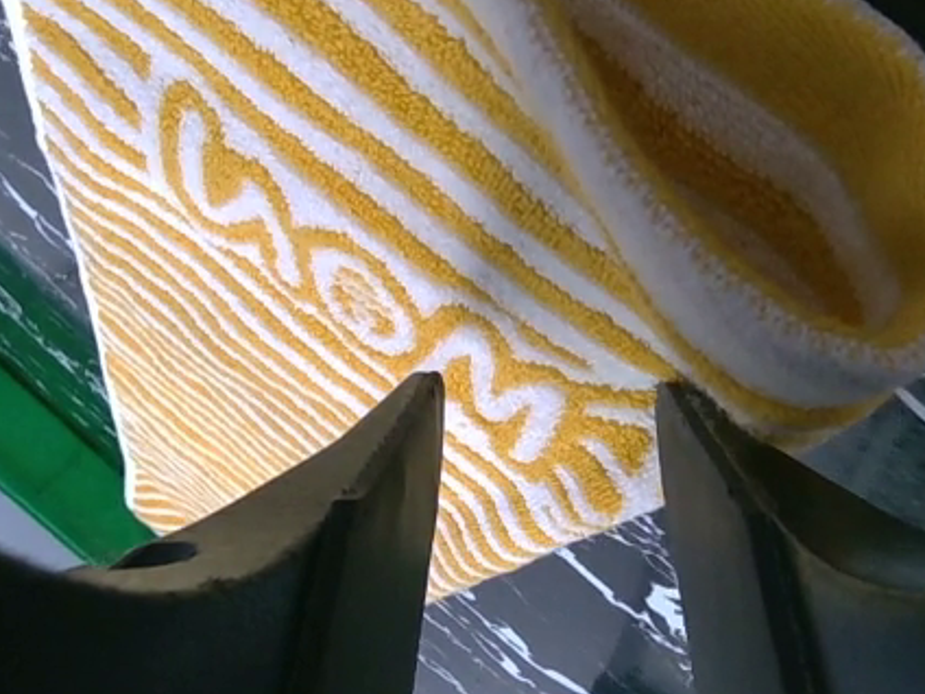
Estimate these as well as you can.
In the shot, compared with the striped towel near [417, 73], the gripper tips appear lower.
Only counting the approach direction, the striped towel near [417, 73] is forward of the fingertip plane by 19 mm.
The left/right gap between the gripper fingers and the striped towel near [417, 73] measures 18 mm left.
